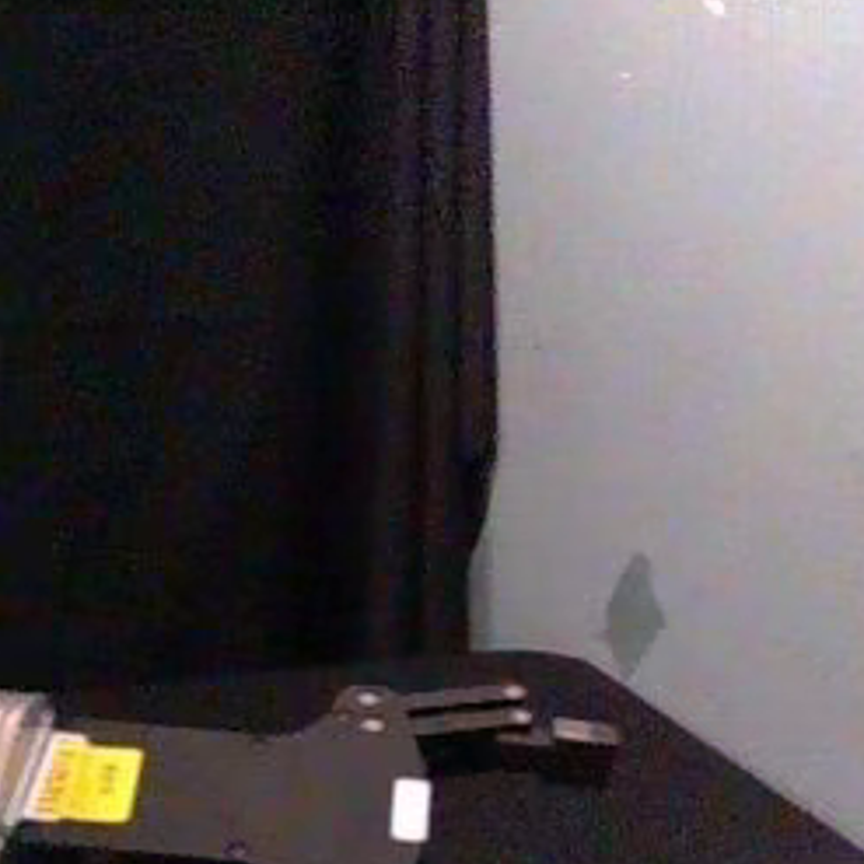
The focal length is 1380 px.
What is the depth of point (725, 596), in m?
0.72
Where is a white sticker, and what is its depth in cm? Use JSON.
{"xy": [404, 806], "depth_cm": 33.9}
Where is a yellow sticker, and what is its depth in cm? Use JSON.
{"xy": [99, 788], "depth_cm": 33.2}
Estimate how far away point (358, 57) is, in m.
0.91
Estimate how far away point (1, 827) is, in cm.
32.0
